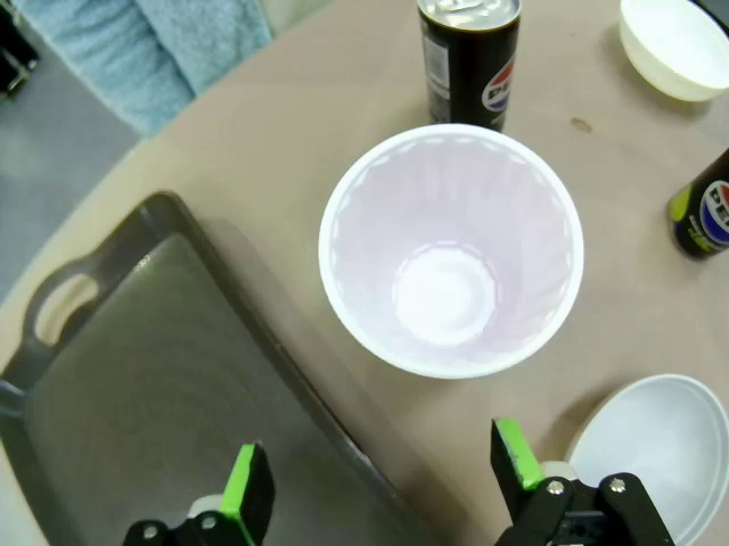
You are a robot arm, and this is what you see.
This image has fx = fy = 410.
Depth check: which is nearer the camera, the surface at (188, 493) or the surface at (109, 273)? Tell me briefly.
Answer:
The surface at (188, 493).
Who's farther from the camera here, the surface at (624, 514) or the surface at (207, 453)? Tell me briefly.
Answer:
The surface at (207, 453) is the farther one.
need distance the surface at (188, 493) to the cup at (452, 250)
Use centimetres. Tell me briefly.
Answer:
It's about 23.7 centimetres.
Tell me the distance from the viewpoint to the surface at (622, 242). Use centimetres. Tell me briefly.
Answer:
Roughly 23.3 centimetres.
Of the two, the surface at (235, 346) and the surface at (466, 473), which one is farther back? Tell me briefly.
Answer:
The more distant is the surface at (235, 346).
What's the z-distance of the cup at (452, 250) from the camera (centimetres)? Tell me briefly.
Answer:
It's roughly 24.4 centimetres from the lens.
